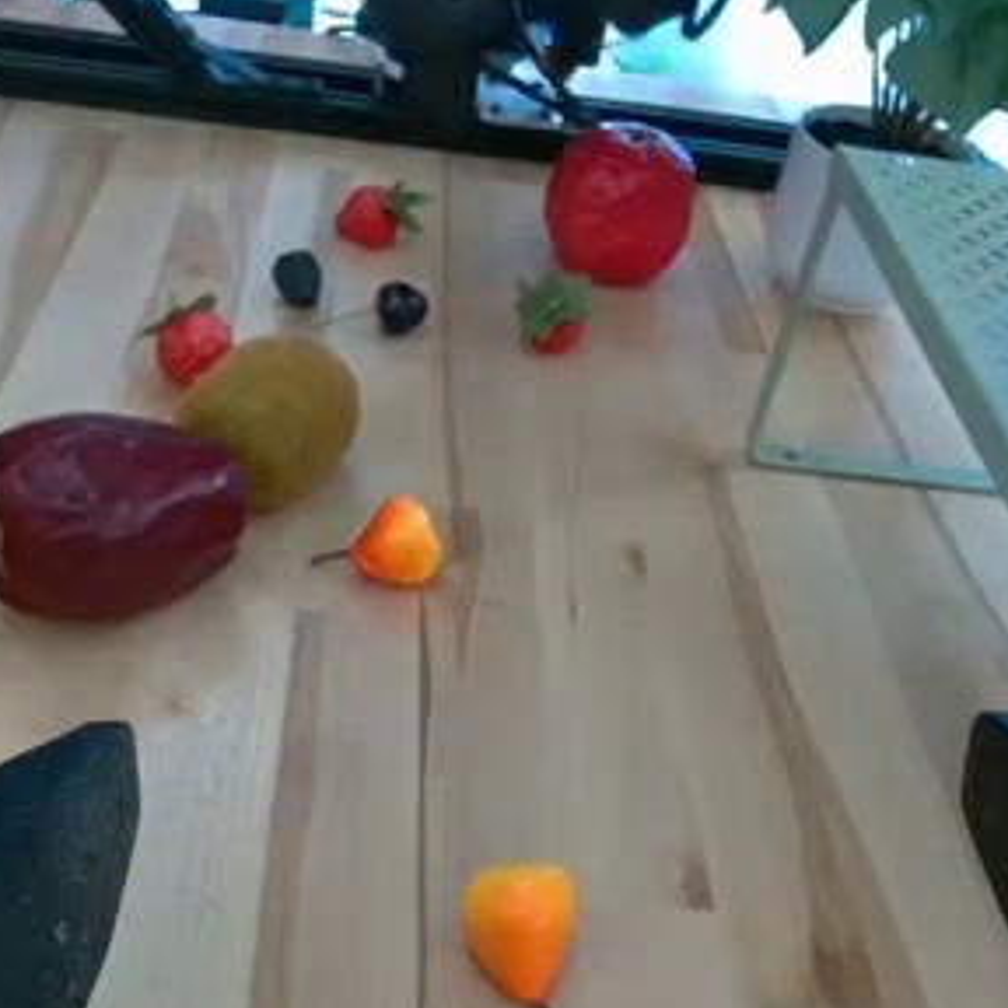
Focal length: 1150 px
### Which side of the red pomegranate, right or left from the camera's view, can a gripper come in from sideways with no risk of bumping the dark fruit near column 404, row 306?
right

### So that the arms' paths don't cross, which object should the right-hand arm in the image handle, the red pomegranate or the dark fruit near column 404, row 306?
the red pomegranate

